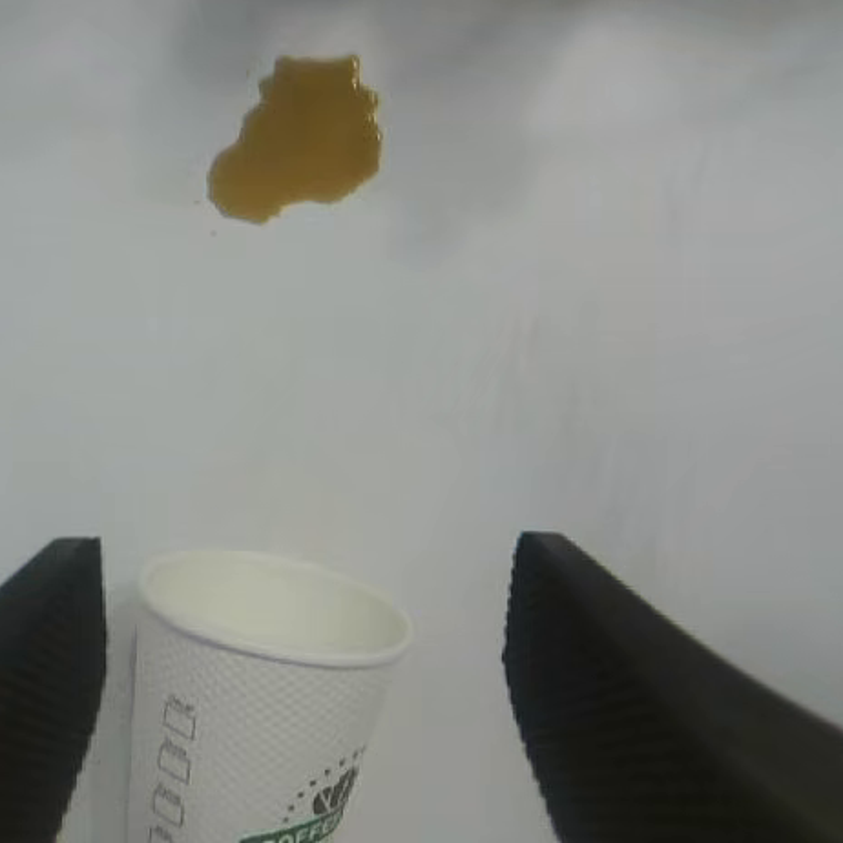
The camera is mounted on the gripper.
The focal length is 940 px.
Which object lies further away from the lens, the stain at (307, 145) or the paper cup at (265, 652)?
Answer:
stain
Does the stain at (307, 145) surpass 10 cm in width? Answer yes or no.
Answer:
no
